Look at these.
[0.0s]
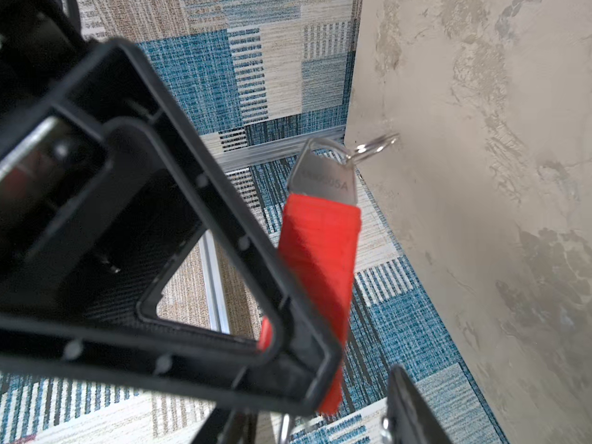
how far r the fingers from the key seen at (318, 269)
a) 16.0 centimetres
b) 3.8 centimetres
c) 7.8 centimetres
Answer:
b
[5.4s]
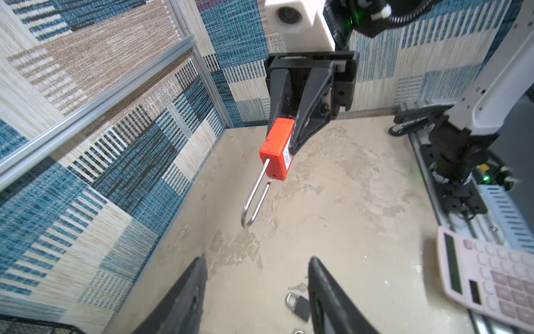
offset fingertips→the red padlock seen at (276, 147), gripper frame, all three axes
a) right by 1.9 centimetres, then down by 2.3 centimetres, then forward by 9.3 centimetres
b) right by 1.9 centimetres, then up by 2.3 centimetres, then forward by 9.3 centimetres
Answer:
b
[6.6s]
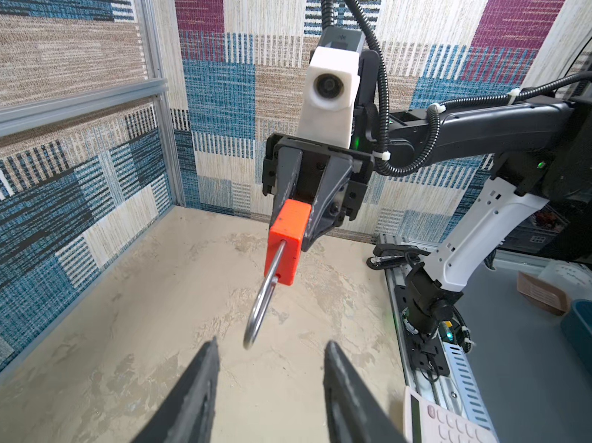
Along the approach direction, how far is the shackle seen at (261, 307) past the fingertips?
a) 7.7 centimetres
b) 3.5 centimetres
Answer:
b
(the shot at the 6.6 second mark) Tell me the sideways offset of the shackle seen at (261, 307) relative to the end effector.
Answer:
Left by 0.4 centimetres.
